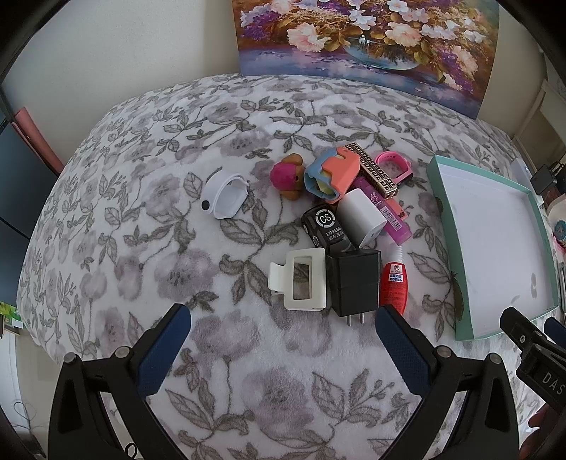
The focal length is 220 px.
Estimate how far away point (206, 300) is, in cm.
20.4
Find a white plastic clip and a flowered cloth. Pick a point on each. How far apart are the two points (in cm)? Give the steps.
White plastic clip: pixel (279, 283), depth ≈ 18.5 cm
Flowered cloth: pixel (262, 380), depth ≈ 17.0 cm
Gap across the image ≈ 9.3 cm
Depth gap = 18.5 − 17.0 = 1.5 cm
Straight-line distance = √(gap across the image² + depth gap²) = √(9.3² + 1.5²) = 9.4 cm
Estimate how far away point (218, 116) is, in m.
0.329
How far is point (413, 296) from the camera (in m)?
0.191
